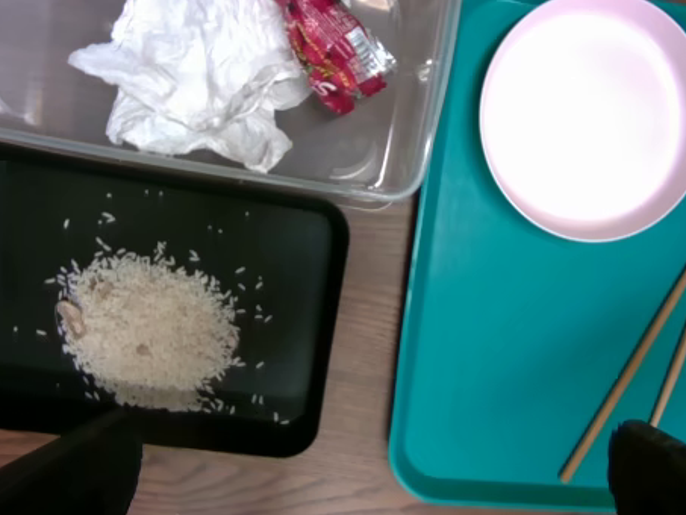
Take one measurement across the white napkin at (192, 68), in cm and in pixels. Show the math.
Real size ~ 15.4 cm
Edges: (84, 48), (309, 90)
Size in the image = sqrt((309 - 84)**2 + (90 - 48)**2) = 229 px
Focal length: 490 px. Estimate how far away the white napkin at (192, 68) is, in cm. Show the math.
Distance = focal length * real size / size in the image = 490 * 15.4 / 229 = 33.0 cm
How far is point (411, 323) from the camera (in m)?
0.385
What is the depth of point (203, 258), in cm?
36.8
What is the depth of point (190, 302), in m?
0.369
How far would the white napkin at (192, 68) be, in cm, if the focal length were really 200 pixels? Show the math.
Distance = focal length * real size / size in the image = 200 * 15.4 / 229 = 13.4 cm
